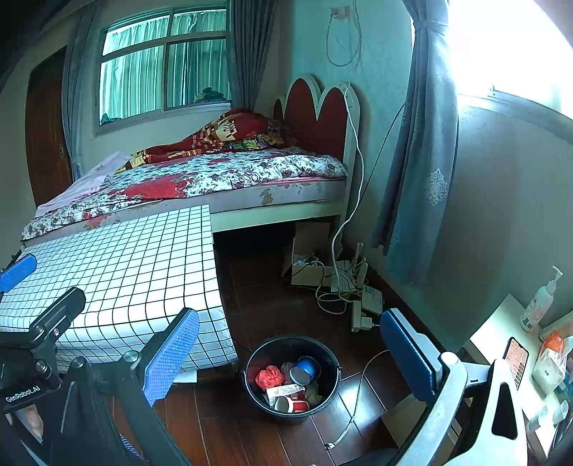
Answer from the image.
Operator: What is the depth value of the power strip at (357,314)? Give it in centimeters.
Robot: Its depth is about 86.0 centimeters.
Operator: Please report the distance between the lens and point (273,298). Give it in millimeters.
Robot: 1009 millimeters, roughly.
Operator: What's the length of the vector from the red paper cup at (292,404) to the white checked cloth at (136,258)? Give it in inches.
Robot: Looks like 23.2 inches.
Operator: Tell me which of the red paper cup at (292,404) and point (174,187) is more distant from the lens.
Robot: It's point (174,187).
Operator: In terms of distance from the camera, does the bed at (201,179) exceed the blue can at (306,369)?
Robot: yes
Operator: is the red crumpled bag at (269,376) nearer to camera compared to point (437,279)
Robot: yes
